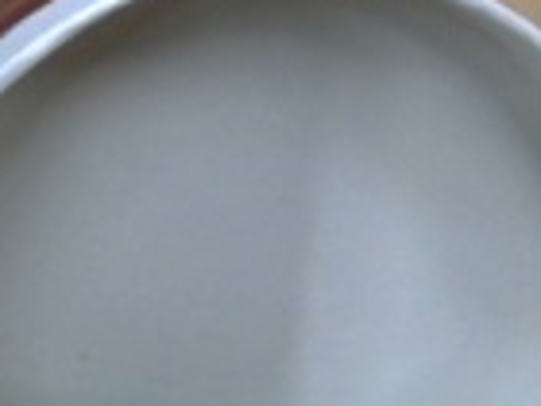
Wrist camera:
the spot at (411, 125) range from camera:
0.070 m
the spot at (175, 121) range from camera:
0.065 m
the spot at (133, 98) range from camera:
0.064 m
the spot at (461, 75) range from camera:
0.068 m
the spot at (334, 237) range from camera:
0.072 m
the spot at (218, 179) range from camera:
0.067 m
